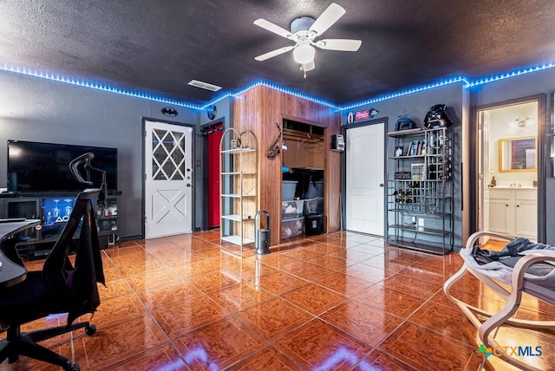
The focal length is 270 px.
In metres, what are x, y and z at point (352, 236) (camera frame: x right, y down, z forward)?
(1.41, 0.95, 5.04)

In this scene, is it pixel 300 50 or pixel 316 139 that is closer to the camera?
pixel 300 50

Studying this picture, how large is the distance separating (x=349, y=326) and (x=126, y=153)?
447 centimetres

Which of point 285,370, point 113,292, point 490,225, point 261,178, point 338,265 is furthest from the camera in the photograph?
point 490,225

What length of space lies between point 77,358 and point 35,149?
3406 mm

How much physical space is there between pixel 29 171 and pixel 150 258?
206cm

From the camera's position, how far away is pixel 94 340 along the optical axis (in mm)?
1790

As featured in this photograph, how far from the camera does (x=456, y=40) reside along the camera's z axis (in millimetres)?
2879

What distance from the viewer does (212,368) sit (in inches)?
59.7

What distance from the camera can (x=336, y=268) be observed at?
3244 mm

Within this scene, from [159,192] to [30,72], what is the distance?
2.49 metres

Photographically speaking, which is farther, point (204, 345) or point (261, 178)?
point (261, 178)

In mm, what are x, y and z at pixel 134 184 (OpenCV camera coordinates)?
(-2547, -23, 4797)

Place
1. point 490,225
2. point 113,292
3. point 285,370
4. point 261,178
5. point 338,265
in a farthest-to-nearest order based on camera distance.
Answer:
point 490,225 > point 261,178 > point 338,265 > point 113,292 > point 285,370

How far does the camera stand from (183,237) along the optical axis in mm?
5039

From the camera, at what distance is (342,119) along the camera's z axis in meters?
5.66

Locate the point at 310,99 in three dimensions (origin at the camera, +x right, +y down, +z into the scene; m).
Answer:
(0.60, -1.59, 4.96)

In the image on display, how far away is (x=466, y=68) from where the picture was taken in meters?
3.64

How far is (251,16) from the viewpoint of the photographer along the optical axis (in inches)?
98.1

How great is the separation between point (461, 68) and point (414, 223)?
240cm

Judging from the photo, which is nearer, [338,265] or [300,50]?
[300,50]

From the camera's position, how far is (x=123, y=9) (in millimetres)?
2393

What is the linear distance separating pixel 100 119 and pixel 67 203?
1452 millimetres
